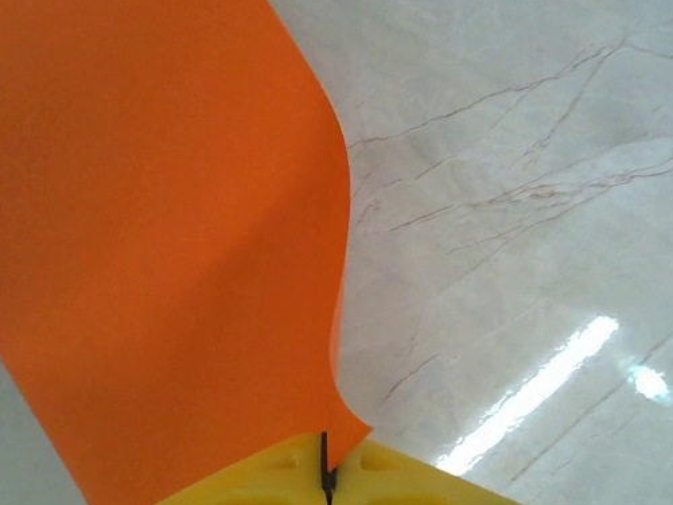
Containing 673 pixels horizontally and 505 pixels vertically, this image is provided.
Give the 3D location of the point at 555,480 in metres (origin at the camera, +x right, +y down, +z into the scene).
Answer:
(0.057, 0.059, 0.136)

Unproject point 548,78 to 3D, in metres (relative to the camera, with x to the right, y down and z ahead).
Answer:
(0.058, -0.047, 0.145)

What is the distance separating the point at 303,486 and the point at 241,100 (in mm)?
96

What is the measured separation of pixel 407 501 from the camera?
6.9 centimetres

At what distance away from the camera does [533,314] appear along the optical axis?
0.139 meters

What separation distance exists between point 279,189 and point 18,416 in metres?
0.084

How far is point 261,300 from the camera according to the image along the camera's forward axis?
129 millimetres

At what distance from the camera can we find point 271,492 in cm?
6.9

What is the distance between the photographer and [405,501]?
0.226 feet

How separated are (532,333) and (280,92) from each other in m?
0.090

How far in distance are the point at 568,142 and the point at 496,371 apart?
0.212 feet

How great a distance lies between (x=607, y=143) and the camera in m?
0.145

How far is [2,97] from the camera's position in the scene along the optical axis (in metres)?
0.128

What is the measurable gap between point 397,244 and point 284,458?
71mm

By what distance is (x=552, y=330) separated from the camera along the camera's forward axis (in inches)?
5.47

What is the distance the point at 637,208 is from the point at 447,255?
0.055 meters

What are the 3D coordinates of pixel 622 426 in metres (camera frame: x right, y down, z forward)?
(0.075, 0.046, 0.139)

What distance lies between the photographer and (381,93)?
0.460 ft
